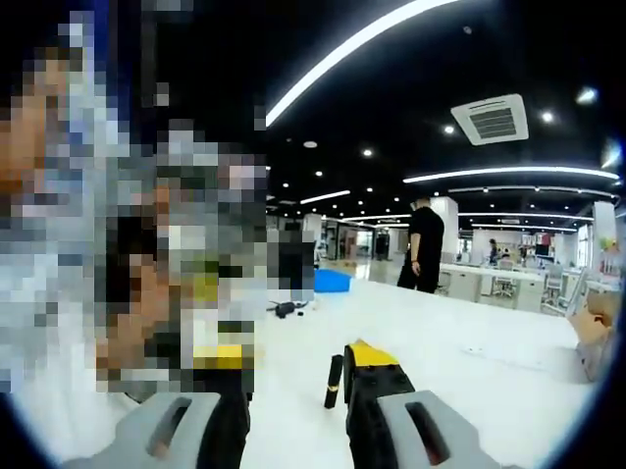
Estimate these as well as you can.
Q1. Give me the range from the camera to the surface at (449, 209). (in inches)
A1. 203.1

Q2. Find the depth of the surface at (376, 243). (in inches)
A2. 224.4

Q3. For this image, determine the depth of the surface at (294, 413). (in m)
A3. 0.226

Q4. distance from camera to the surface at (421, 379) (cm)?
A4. 30.4

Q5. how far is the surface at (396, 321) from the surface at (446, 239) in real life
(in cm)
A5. 570.6

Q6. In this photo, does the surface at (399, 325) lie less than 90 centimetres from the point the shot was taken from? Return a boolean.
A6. true

